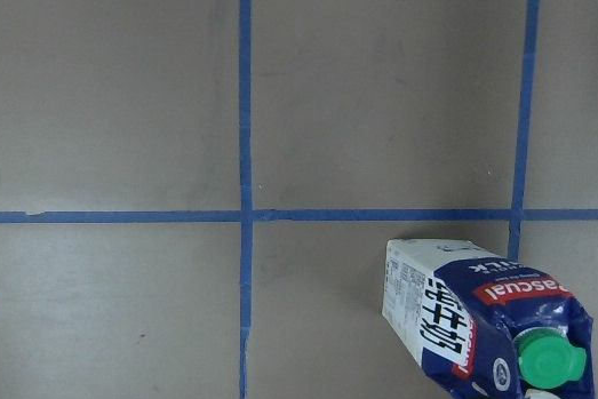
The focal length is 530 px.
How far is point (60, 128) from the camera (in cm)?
44.6
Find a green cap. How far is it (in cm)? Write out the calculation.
Position in the image: (549, 361)
Opposite edges: (518, 358), (585, 358)
Size in pixels = 585 - 518 = 67 px
Real size ≈ 3.7 cm
Distance = focal length · real size / size in pixels = 530 · 3.7 / 67 = 29.3 cm
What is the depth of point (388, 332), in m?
0.485
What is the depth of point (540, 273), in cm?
31.9
